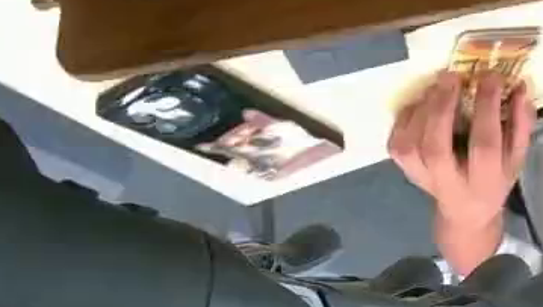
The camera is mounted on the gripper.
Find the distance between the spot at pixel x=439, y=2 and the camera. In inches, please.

Approx. 6.3 inches

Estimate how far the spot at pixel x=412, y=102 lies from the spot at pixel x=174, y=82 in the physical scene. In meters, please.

Approx. 0.167 meters

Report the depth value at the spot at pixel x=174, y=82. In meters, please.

Approx. 0.418 meters

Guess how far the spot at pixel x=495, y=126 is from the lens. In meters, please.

Approx. 0.434 meters

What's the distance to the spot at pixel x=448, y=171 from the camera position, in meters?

Approx. 0.450 meters

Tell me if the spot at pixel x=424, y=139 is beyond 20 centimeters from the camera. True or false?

True

